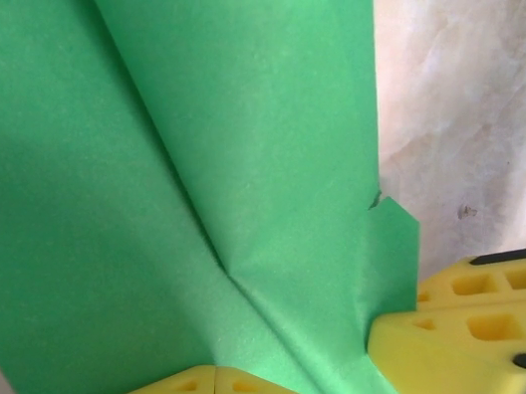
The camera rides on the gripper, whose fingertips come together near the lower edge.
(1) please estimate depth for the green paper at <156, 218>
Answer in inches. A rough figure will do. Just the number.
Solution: 3
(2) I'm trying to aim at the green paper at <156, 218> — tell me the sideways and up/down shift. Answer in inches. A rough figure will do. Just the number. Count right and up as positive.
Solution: 0, 2
